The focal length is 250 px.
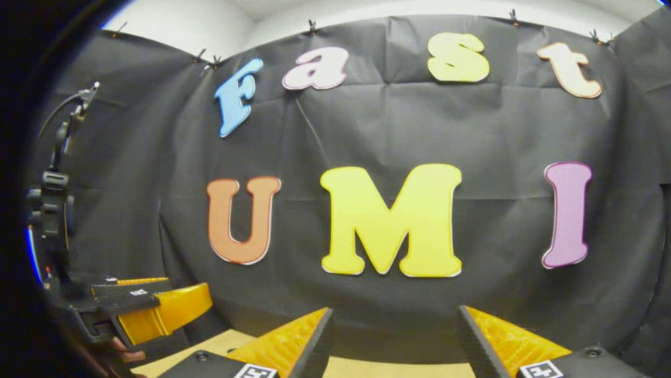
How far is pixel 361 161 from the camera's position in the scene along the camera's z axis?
2.106 feet

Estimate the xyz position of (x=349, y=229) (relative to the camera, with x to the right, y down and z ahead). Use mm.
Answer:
(32, 116, 615)

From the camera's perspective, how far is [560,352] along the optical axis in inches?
1.85

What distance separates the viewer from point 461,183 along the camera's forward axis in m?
0.536

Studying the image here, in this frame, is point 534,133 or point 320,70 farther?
point 320,70

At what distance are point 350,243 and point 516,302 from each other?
18.30 inches

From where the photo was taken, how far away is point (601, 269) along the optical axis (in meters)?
0.342

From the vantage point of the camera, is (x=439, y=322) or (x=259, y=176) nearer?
(x=439, y=322)

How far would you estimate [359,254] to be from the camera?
0.596 meters

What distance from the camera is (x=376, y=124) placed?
65.1 cm

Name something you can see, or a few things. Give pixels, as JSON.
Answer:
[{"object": "mount", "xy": [56, 181]}]

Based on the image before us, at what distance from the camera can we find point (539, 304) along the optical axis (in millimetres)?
406

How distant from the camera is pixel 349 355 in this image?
1.945 feet

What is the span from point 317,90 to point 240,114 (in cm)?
27.0

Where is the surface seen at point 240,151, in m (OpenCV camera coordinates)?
(-0.300, -0.133, 0.732)

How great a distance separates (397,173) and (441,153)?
0.407ft

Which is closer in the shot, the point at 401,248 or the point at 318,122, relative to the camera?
the point at 401,248

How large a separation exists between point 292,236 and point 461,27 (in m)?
0.993
